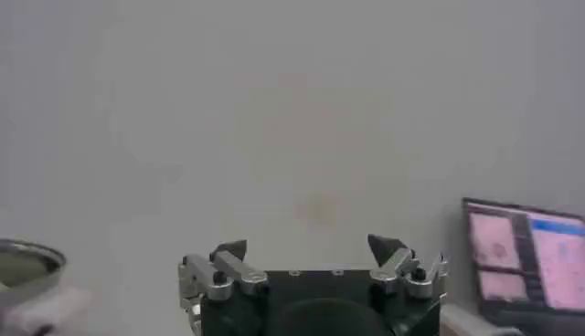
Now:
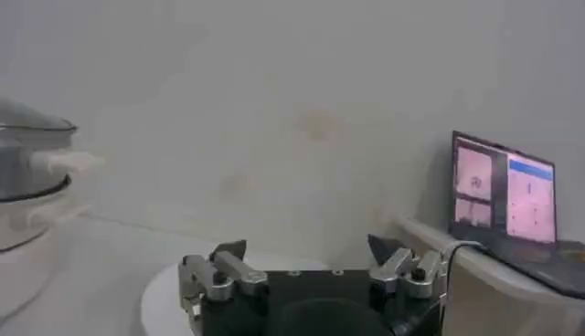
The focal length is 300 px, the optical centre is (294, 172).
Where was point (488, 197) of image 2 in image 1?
[517, 265]
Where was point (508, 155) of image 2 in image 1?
[528, 214]
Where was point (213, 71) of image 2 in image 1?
[209, 172]
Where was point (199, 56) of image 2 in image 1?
[195, 159]
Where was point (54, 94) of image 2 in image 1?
[58, 212]
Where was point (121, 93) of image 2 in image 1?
[121, 204]
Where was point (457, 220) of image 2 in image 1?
[486, 297]
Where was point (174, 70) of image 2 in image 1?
[171, 176]
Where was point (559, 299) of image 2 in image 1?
out of view
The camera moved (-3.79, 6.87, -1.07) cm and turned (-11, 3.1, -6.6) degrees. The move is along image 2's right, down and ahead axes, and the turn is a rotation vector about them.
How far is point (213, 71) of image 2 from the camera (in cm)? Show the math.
In image 1: (209, 172)
Lens distortion: small
Without the rotation = (209, 172) rotated by (11, -3.1, 6.6) degrees = (193, 102)
Disparity in y = 102 − 71 = 31 px
Pixels from centre = 102 − 172 = -70 px
Depth = (focal length × move down − pixels from centre × move ahead) ÷ disparity = (300 × 6.87 − (-70) × (-1.07)) ÷ 31 = (2061 − 74.9) ÷ 31 = 1986.1 ÷ 31 = 64.1 cm
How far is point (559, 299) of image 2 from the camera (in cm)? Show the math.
In image 1: out of view, so can't triangulate
Depth by eye ≈ 43.9 cm
